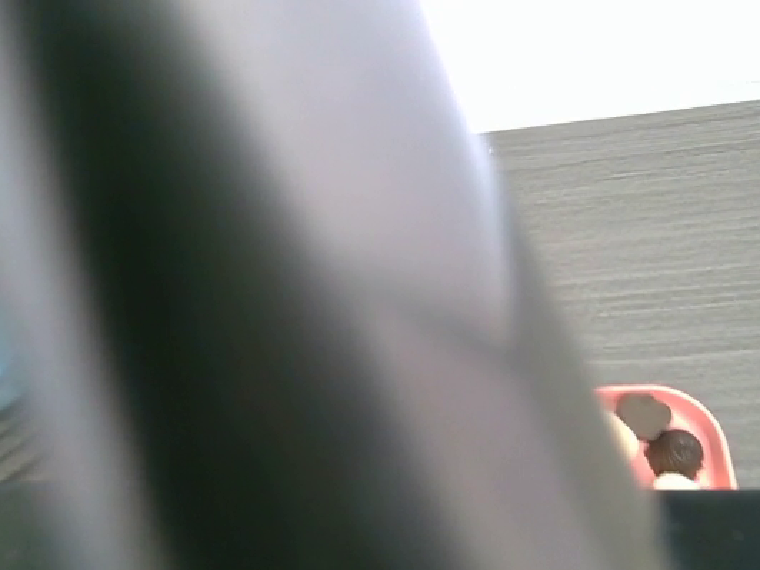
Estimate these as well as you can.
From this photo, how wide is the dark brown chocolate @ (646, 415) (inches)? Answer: Looks like 1.0 in.
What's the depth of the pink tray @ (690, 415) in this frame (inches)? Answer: Roughly 11.9 in.
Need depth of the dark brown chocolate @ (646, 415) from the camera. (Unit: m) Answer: 0.296 m.
